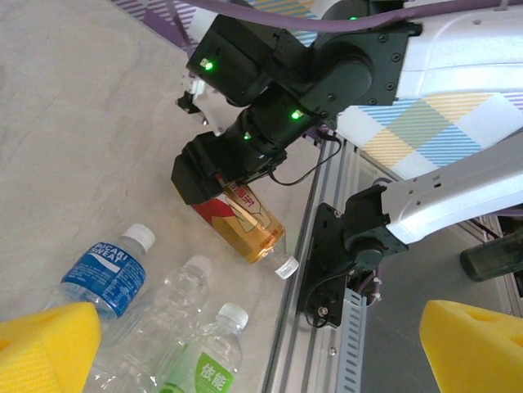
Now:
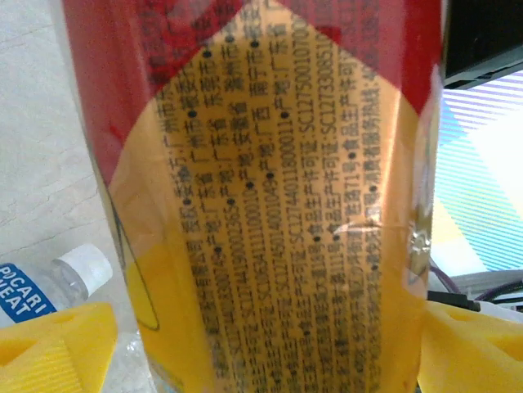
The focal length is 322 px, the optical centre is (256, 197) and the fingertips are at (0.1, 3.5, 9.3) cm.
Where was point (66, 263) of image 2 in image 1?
[129, 237]
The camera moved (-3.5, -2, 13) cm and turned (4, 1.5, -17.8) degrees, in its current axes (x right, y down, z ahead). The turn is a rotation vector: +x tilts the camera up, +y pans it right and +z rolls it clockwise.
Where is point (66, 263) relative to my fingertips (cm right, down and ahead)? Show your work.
Same point in image 1: (129, 237)
Lens distortion: small
Without the rotation = (129, 237) rotated by (-4, -1.5, 17.8) degrees = (109, 217)
Shift in y = 217 - 263 = -46 px
Pixels from centre = 217 - 197 = 20 px
Depth = (focal length * move down - pixels from centre * move ahead) / shift = (322 * (-2) - 20 * 13) / (-46) = (-644 - 260) / (-46) = -904 / (-46) = 19.7 cm
Right of the camera: about -11.8 cm
Down from the camera: about 4.1 cm
Offset = (right, down, depth) - fingertips = (-11.8, 4.1, 19.7) - (0.1, 3.5, 9.3) = (-11.9, 0.6, 10.4) cm
If I closed now, would that point be between the fingertips? no
